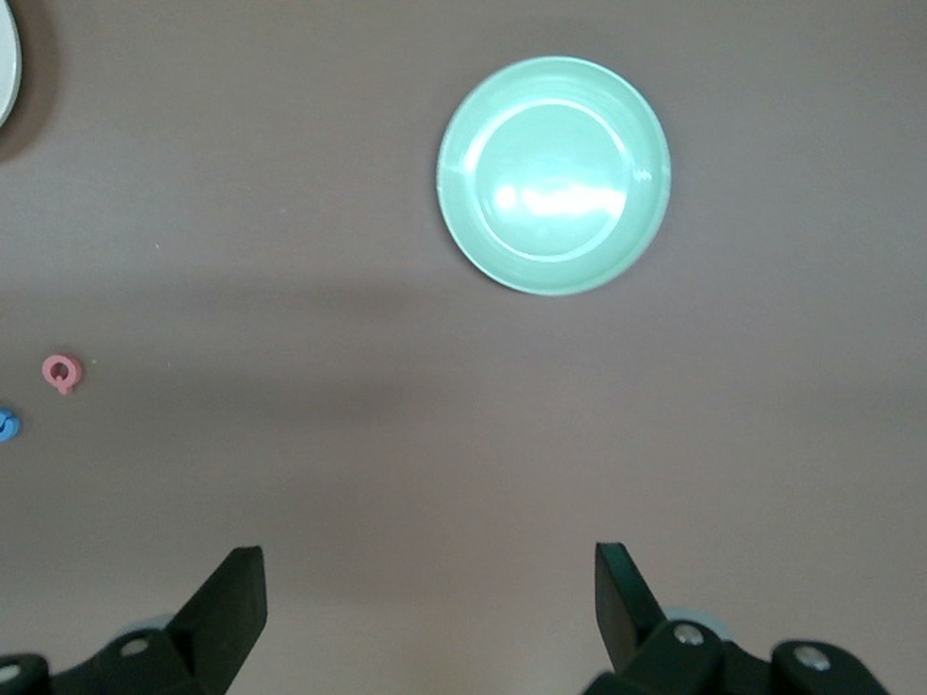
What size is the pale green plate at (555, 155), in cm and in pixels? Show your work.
True size: about 19.8 cm
Opposite edges: (470, 259), (636, 93)
Size in the image = sqrt((636 - 470)^2 + (259 - 93)^2) = 235 px
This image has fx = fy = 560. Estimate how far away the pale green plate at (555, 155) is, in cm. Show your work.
Distance from the camera = focal length * true size / size in the image = 560 * 19.8 / 235 = 47.2 cm
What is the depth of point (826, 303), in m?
0.514
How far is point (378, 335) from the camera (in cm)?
52.9
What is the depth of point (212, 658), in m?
0.117
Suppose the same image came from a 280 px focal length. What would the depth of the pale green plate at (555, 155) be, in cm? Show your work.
Distance from the camera = focal length * true size / size in the image = 280 * 19.8 / 235 = 23.6 cm
